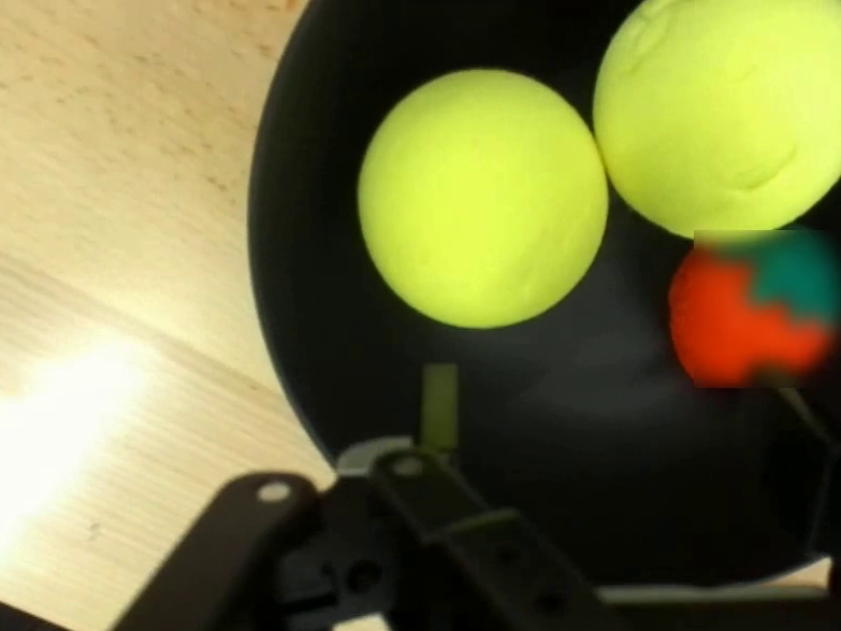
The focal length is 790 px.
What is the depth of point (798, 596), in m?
0.094
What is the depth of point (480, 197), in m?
0.150
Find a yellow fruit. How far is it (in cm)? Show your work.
Location: (483, 173)
Edges: (482, 70), (482, 327)
Apparent span = 327 - 70 = 257 px
Actual span ≈ 5.0 cm
Depth = focal length · actual span / apparent span = 790 · 5.0 / 257 = 15.4 cm
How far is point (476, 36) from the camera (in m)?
0.186
